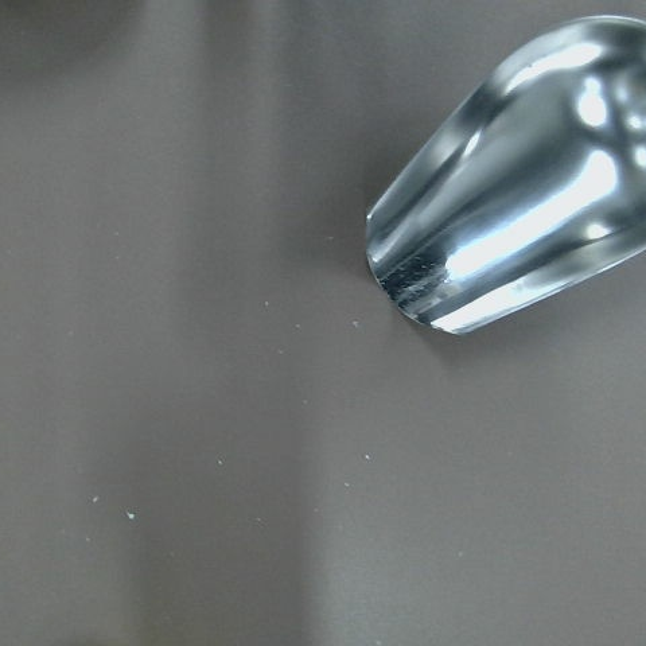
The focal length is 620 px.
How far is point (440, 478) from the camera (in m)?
0.290
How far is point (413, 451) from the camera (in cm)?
29.1
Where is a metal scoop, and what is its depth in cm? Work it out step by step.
Position in the image: (573, 158)
Opposite edges: (499, 67), (602, 271)
Apparent size = √((602 - 499)² + (271 - 67)²) = 229 px
Physical size ≈ 9.8 cm
Distance = focal length · physical size / apparent size = 620 · 9.8 / 229 = 26.5 cm
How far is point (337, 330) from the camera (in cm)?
29.6
